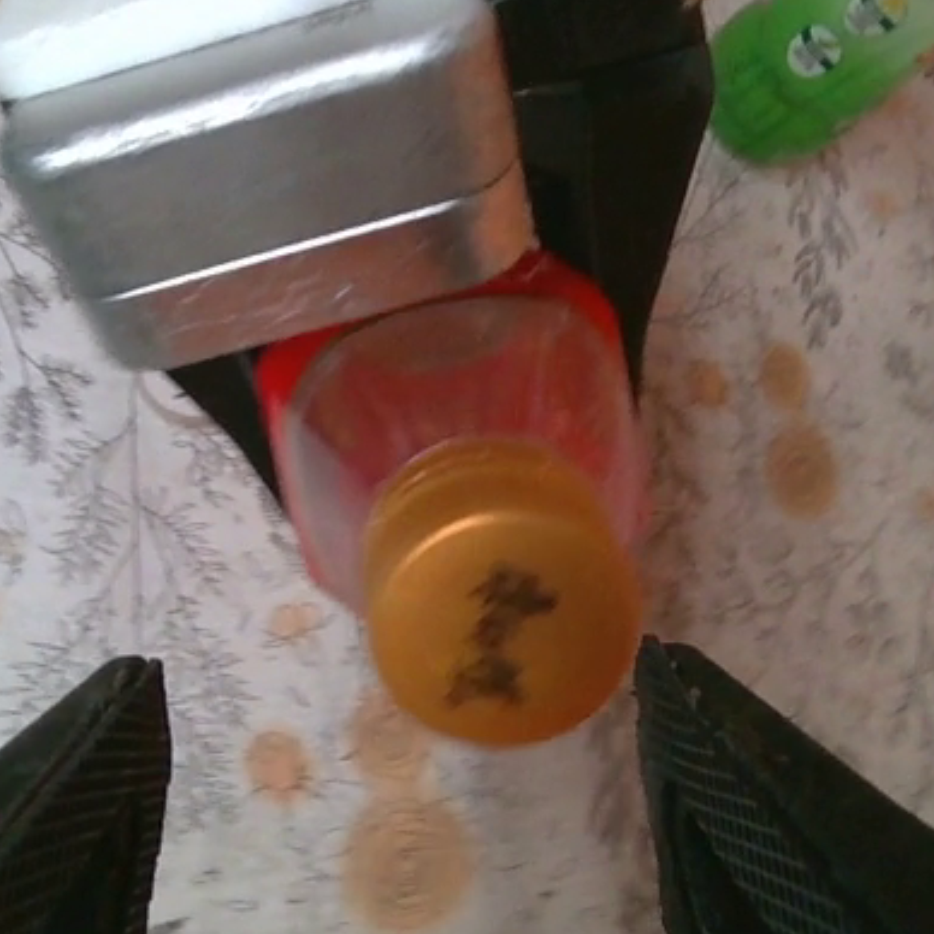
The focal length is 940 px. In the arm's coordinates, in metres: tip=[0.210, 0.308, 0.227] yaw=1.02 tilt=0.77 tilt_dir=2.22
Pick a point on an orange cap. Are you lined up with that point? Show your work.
Orange cap: at (499, 624)
Going straight down, the gripper lands at: (394, 691)
Offset right in the picture ≈ 0.010 m
Offset up in the picture ≈ 0.007 m
Picture right, in the arm's axes = (cos(yaw), sin(yaw)) = (cos(1.02), sin(1.02)) = (0.523, 0.852)
Picture up, in the arm's axes = (-sin(yaw), cos(yaw)) = (-0.852, 0.523)
Move = offset right × picture right + offset up × picture up = 0.010 × (0.523, 0.852) + 0.007 × (-0.852, 0.523) = (-0.001, 0.012) m
New position = tip + move = (0.210, 0.308) + (-0.001, 0.012) = (0.209, 0.320) m
Length of the move = √((-0.001)² + 0.012²) = 0.012 m
Lined up (within 0.02 m)? 0.012 < 0.02, so yes
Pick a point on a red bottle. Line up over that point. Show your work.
Red bottle: at (451, 395)
Going straight down, the gripper lands at: (394, 691)
Offset right in the picture ≈ 0.015 m
Offset up in the picture ≈ 0.037 m
Picture right, in the arm's axes = (cos(yaw), sin(yaw)) = (cos(1.02), sin(1.02)) = (0.523, 0.852)
Picture up, in the arm's axes = (-sin(yaw), cos(yaw)) = (-0.852, 0.523)
Move = offset right × picture right + offset up × picture up = 0.015 × (0.523, 0.852) + 0.037 × (-0.852, 0.523) = (-0.024, 0.032) m
New position = tip + move = (0.210, 0.308) + (-0.024, 0.032) = (0.186, 0.340) m
Length of the move = √((-0.024)² + 0.032²) = 0.040 m
Lined up already (within 0.02 m)? 0.040 ≥ 0.02, so no
